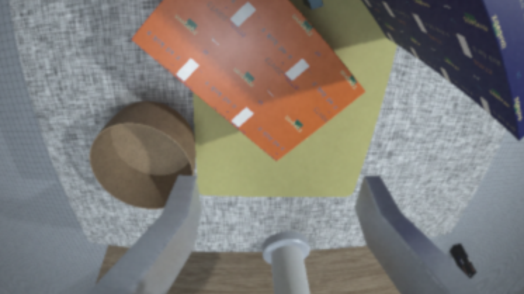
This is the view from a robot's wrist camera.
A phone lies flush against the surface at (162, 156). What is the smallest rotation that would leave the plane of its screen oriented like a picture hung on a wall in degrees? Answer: 90
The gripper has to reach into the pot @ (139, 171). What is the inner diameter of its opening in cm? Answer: 13
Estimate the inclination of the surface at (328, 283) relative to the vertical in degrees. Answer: 0
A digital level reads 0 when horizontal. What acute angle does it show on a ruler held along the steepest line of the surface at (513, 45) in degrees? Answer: 0
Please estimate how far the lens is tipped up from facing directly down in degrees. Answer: 35
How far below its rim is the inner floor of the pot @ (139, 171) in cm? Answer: 6
